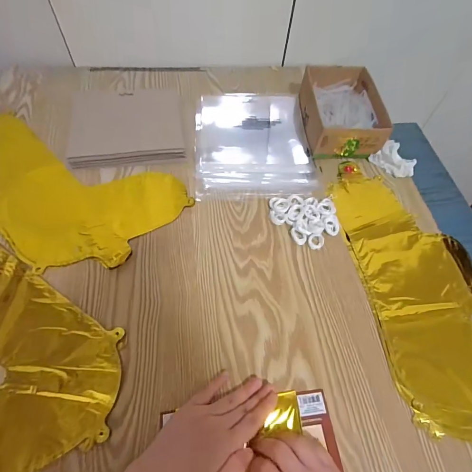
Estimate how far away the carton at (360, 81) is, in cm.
60.1
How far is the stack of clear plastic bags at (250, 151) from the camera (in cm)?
60.1
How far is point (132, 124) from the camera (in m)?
0.57
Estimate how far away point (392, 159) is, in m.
0.55
